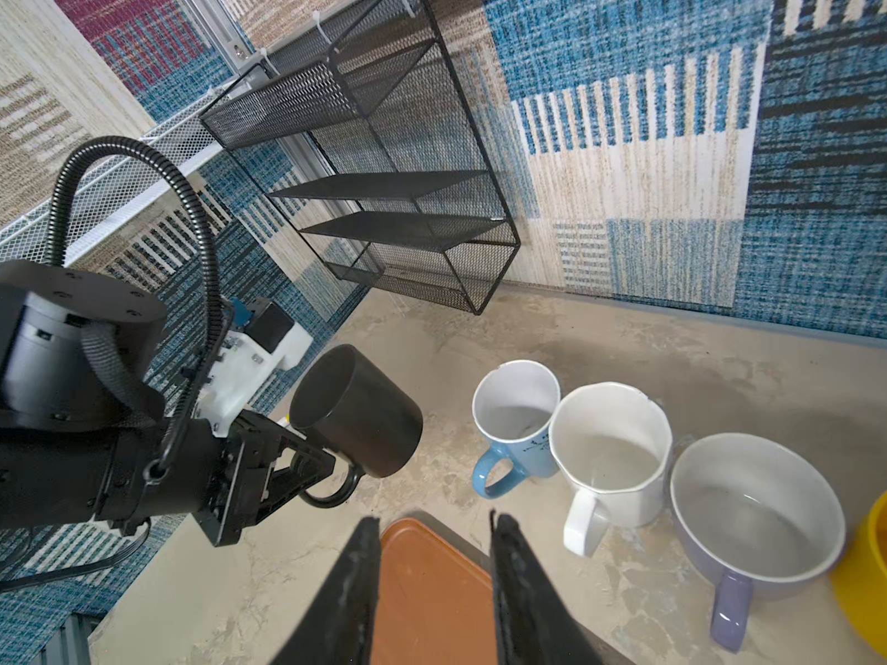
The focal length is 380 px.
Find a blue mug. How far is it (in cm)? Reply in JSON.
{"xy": [515, 414], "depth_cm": 39.7}
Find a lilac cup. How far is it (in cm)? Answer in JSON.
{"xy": [756, 505], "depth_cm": 30.2}
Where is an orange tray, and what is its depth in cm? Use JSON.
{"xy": [429, 594], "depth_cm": 36.6}
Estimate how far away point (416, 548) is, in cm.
40.0
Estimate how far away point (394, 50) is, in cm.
39.1
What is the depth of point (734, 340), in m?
0.393
